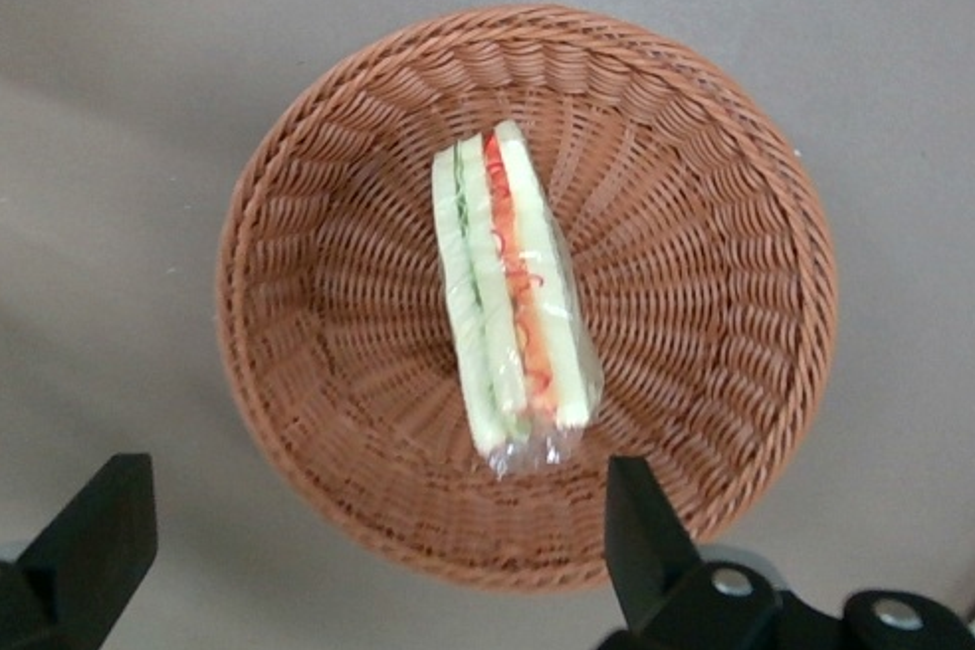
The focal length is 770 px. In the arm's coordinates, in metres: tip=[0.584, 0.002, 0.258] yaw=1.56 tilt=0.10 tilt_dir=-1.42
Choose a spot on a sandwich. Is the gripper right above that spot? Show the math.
Sandwich: pixel (512, 306)
Where the gripper would land: (453, 267)
Offset right in the image ≈ 0.025 m
Offset up in the image ≈ -0.012 m
Image right, in the arm's axes = (cos(yaw), sin(yaw)) = (cos(1.56), sin(1.56)) = (0.011, 1.000)
Image up, in the arm's axes = (-sin(yaw), cos(yaw)) = (-1.000, 0.011)
Move = offset right × image right + offset up × image up = 0.025 × (0.011, 1.000) + (-0.012) × (-1.000, 0.011) = (0.012, 0.025) m
Target = tip + move = (0.584, 0.002) + (0.012, 0.025) = (0.596, 0.027) m
Length of the move = √(0.012² + 0.025²) = 0.028 m
Lined up (within 0.02 m)? 0.028 ≥ 0.02, so no
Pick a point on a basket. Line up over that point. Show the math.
Basket: pixel (702, 205)
Where the gripper would land: (453, 267)
Offset right in the image ≈ 0.122 m
Offset up in the image ≈ 0.015 m
Image right, in the arm's axes = (cos(yaw), sin(yaw)) = (cos(1.56), sin(1.56)) = (0.011, 1.000)
Image up, in the arm's axes = (-sin(yaw), cos(yaw)) = (-1.000, 0.011)
Move = offset right × image right + offset up × image up = 0.122 × (0.011, 1.000) + 0.015 × (-1.000, 0.011) = (-0.014, 0.122) m
Target = tip + move = (0.584, 0.002) + (-0.014, 0.122) = (0.570, 0.124) m
Length of the move = √((-0.014)² + 0.122²) = 0.123 m
Lined up before moving (within 0.02 m)? 0.123 ≥ 0.02, so no
